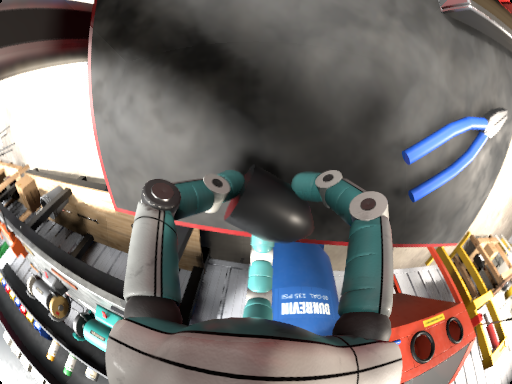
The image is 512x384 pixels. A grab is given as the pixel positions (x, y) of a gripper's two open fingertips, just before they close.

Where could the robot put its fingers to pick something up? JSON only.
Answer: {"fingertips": [[458, 102], [461, 172]]}

